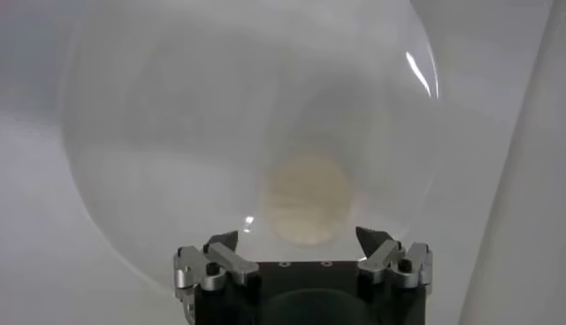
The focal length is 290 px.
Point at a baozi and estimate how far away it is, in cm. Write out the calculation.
Pixel: (305, 199)
Edges: (302, 243), (313, 155)
Size in pixels = sqrt((313 - 302)**2 + (243 - 155)**2) = 89 px
Physical size ~ 8.4 cm
Depth = focal length * physical size / size in pixels = 290 * 8.4 / 89 = 27.4 cm
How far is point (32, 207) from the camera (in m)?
0.219
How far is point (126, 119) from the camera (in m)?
0.221
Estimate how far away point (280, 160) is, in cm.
26.0
